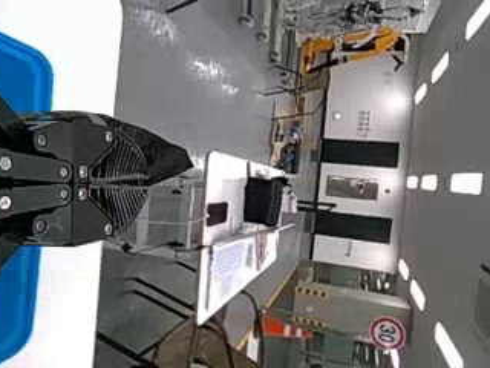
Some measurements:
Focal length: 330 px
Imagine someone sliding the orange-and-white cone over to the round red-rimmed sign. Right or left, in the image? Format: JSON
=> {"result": "right"}
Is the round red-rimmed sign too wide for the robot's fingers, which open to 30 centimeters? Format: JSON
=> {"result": true}
